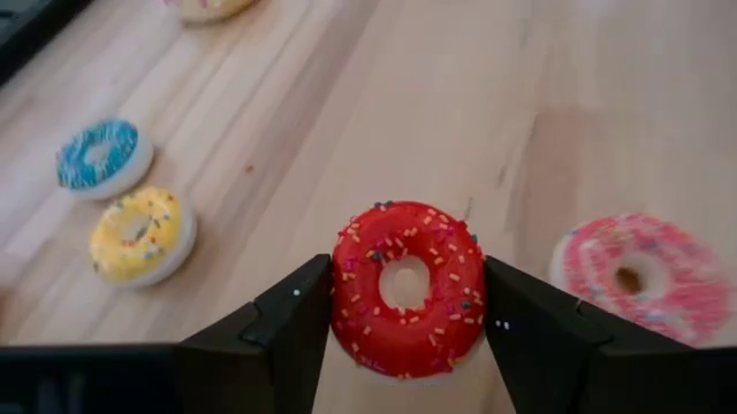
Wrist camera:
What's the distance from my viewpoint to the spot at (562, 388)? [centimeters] 6.6 centimeters.
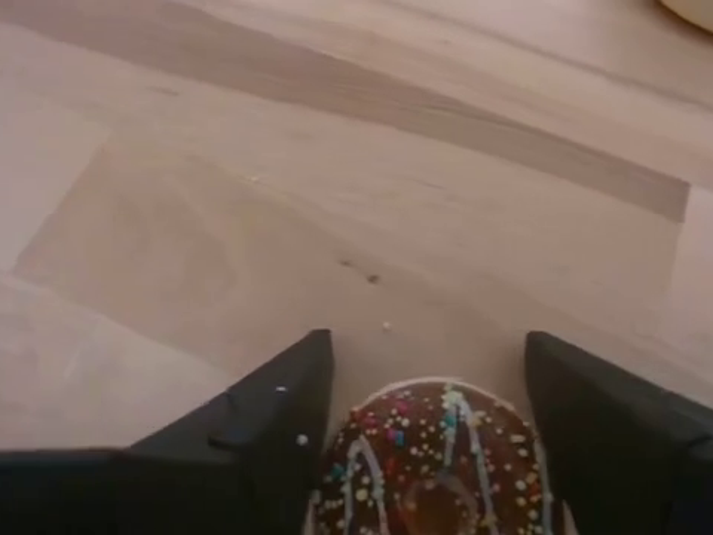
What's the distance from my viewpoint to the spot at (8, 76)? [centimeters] 14.9 centimeters.
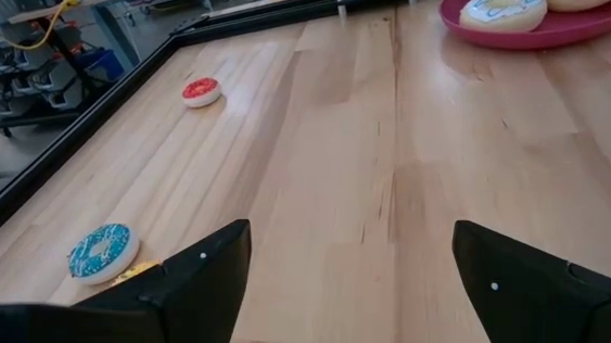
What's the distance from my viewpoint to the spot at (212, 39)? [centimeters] 62.9 centimeters.
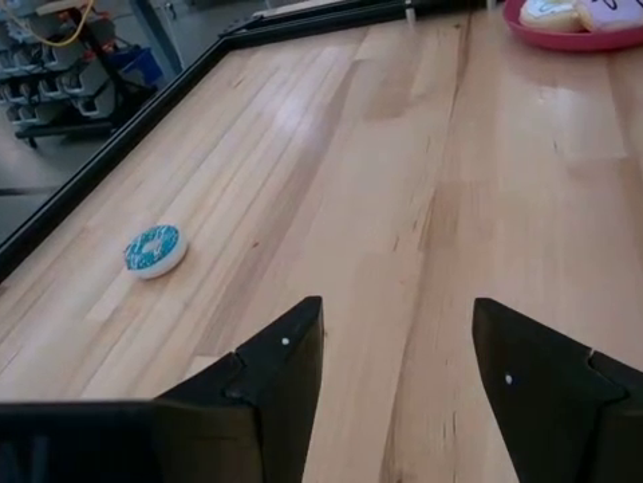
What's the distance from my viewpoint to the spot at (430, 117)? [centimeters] 39.4 centimeters.
